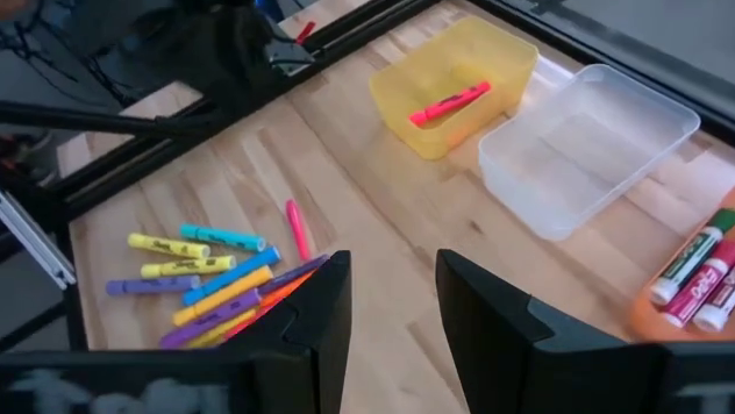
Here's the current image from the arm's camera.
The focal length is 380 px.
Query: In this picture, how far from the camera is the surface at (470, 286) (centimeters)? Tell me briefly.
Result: The distance from the camera to the surface at (470, 286) is 8.7 cm.
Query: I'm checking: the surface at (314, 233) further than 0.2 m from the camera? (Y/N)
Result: Y
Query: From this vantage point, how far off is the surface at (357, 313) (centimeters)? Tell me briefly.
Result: The surface at (357, 313) sits 40.0 cm from the camera.
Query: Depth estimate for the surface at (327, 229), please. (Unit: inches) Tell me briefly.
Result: In camera coordinates, the surface at (327, 229) has a depth of 18.1 in.
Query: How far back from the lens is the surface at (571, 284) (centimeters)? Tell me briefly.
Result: The surface at (571, 284) appears at a camera distance of 37.3 cm.
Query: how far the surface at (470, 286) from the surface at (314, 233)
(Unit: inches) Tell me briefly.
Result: The surface at (470, 286) and the surface at (314, 233) sit about 15.1 in from each other.
